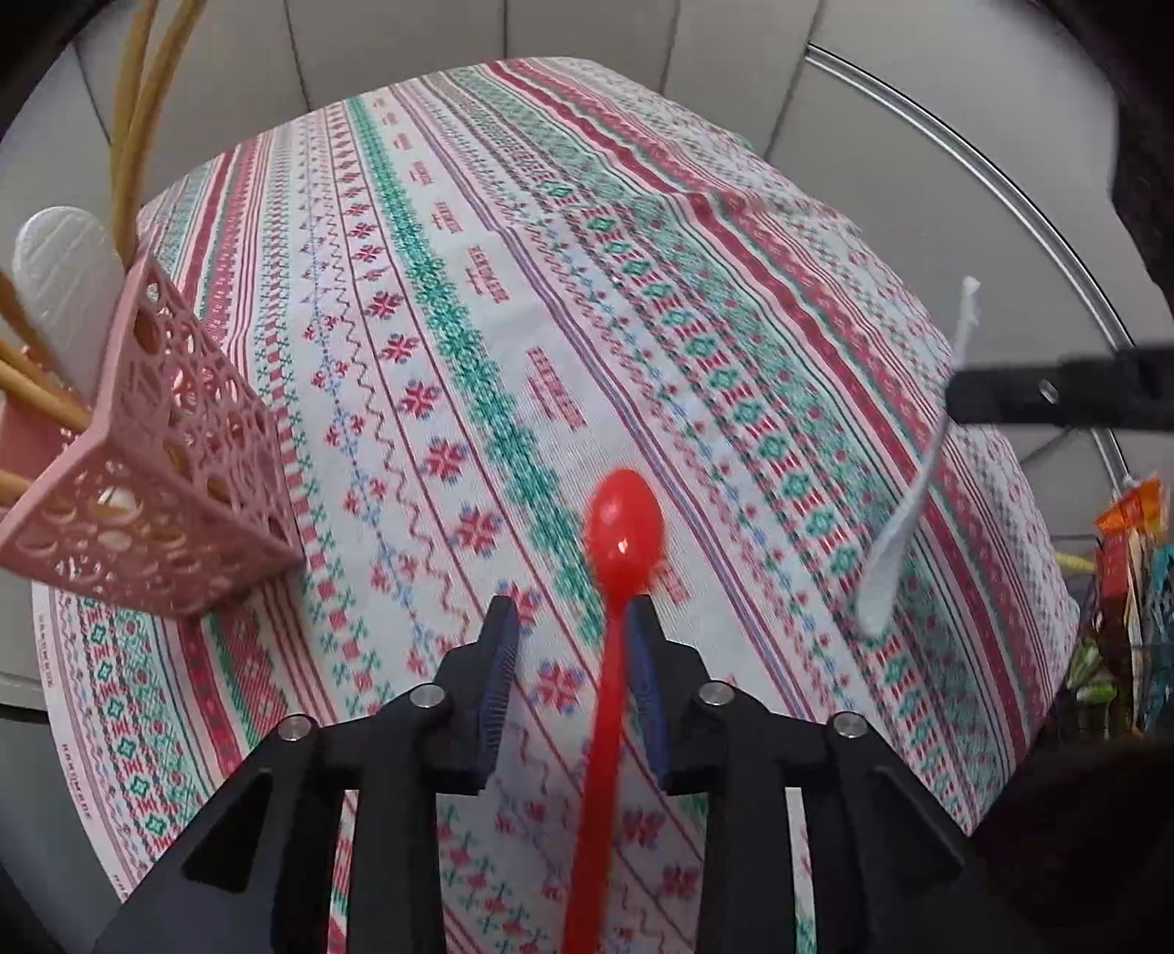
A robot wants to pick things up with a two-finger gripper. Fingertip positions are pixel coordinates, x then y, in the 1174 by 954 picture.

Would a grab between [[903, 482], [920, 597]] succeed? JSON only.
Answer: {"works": false, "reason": "finger_hits_object"}

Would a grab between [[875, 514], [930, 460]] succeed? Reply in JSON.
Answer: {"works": true}

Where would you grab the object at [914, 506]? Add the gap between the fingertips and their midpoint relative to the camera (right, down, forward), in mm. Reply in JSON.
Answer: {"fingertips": [[877, 419], [907, 644]], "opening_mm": 86, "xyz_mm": [116, 10, 131]}

